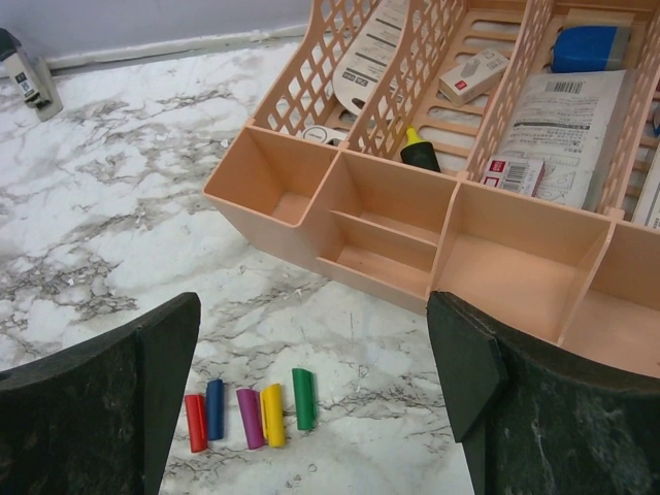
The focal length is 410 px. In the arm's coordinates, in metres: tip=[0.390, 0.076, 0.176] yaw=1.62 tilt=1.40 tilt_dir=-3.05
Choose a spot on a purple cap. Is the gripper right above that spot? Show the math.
Purple cap: pixel (249, 397)
Going straight down, the gripper lands at: (378, 382)
Offset right in the picture ≈ -0.093 m
Offset up in the picture ≈ -0.007 m
Picture right, in the arm's axes = (cos(yaw), sin(yaw)) = (cos(1.62), sin(1.62)) = (-0.049, 0.999)
Picture up, in the arm's axes = (-sin(yaw), cos(yaw)) = (-0.999, -0.049)
Move = offset right × picture right + offset up × picture up = -0.093 × (-0.049, 0.999) + (-0.007) × (-0.999, -0.049) = (0.012, -0.093) m
Target = tip + move = (0.390, 0.076) + (0.012, -0.093) = (0.402, -0.017) m
Distance to move = √(0.012² + (-0.093)²) = 0.094 m
Lined up (within 0.02 m)? 0.094 ≥ 0.02, so no
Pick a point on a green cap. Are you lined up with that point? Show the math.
Green cap: pixel (303, 378)
Going straight down, the gripper lands at: (378, 382)
Offset right in the picture ≈ -0.052 m
Offset up in the picture ≈ 0.004 m
Picture right, in the arm's axes = (cos(yaw), sin(yaw)) = (cos(1.62), sin(1.62)) = (-0.049, 0.999)
Picture up, in the arm's axes = (-sin(yaw), cos(yaw)) = (-0.999, -0.049)
Move = offset right × picture right + offset up × picture up = -0.052 × (-0.049, 0.999) + 0.004 × (-0.999, -0.049) = (-0.001, -0.052) m
Target = tip + move = (0.390, 0.076) + (-0.001, -0.052) = (0.389, 0.024) m
Distance to move = √((-0.001)² + (-0.052)²) = 0.052 m
Lined up (within 0.02 m)? 0.052 ≥ 0.02, so no
